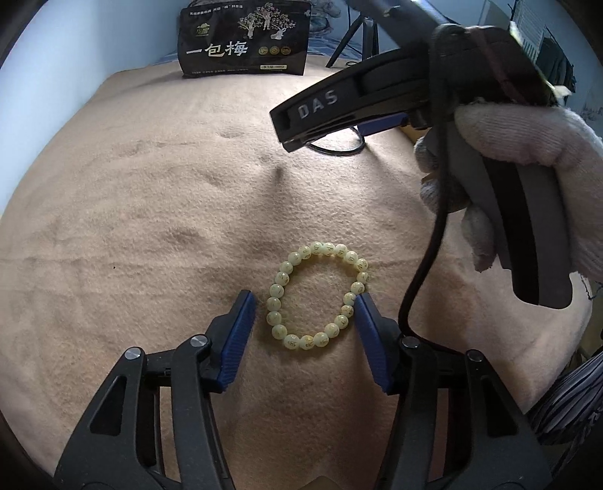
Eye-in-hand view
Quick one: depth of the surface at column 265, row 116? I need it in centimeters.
Roughly 22.8 cm from the viewpoint.
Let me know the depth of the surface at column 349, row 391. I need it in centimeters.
It's about 9.5 cm away.
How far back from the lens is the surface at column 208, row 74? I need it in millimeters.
Estimated at 321 mm.
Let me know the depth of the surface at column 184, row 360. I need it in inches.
Looks like 2.5 in.
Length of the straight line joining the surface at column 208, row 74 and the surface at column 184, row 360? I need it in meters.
My estimate is 0.447 m.
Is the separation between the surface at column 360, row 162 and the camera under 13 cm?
No.
